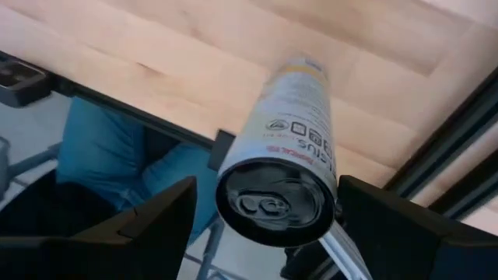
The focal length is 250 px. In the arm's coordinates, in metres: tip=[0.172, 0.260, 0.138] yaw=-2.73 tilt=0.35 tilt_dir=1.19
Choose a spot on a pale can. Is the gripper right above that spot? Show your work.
Pale can: at (284, 148)
Spot straight below the gripper: (270, 184)
Gap right in the image ≈ 0.004 m
Gap up in the image ≈ 0.019 m
Image right, in the arm's axes = (cos(yaw), sin(yaw)) = (cos(-2.73), sin(-2.73)) = (-0.916, -0.400)
Image up, in the arm's axes = (-sin(yaw), cos(yaw)) = (0.400, -0.916)
Move = gap right * image right + gap up * image up = 0.004 * (-0.916, -0.400) + 0.019 * (0.400, -0.916) = (0.004, -0.019) m
New position = tip + move = (0.172, 0.260) + (0.004, -0.019) = (0.176, 0.241) m
Length of the move = sqrt(0.004^2 + (-0.019)^2) = 0.019 m
Lined up (within 0.02 m)? 0.019 < 0.02, so yes
